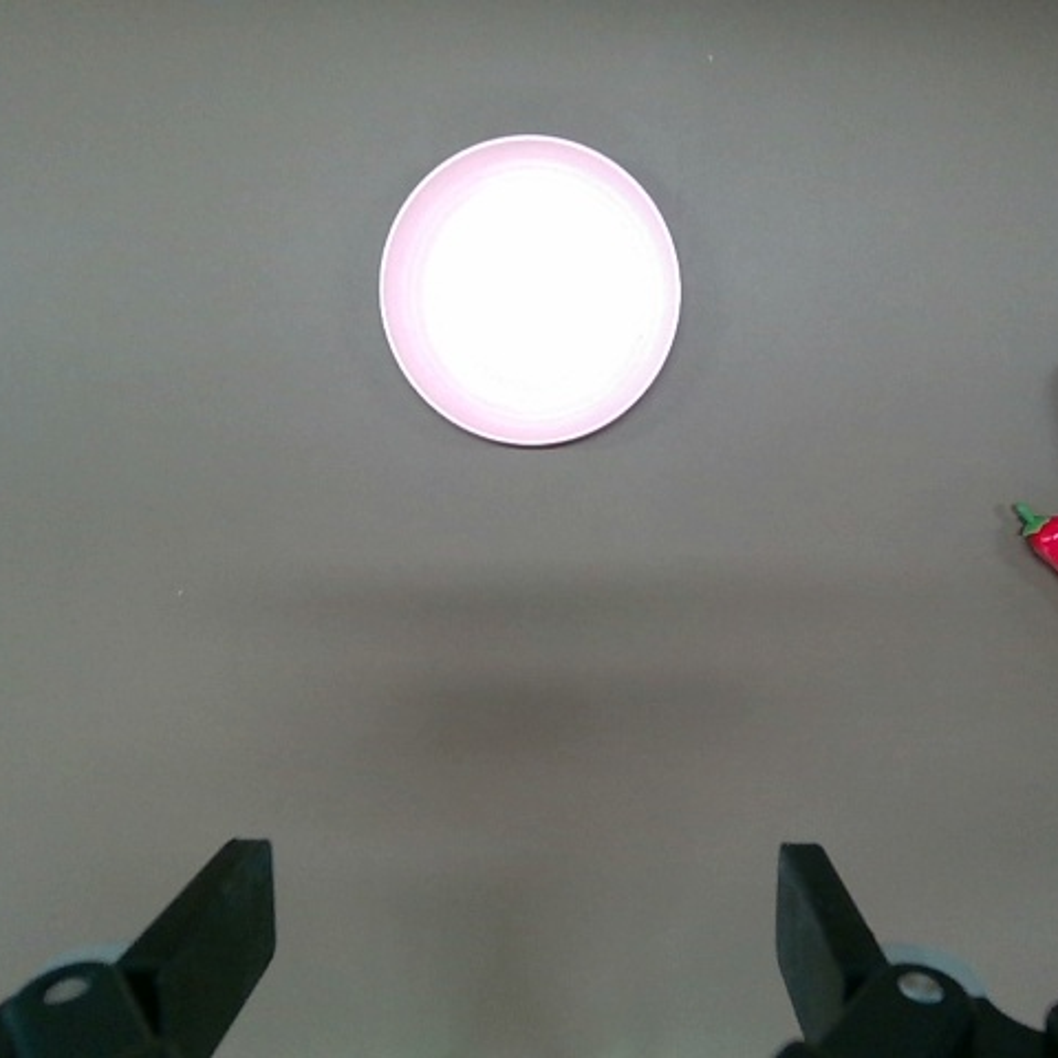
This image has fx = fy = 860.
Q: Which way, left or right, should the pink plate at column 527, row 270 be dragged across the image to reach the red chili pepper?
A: right
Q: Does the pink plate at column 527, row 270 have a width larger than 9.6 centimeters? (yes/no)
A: yes
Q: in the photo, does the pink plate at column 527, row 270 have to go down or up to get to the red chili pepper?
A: down
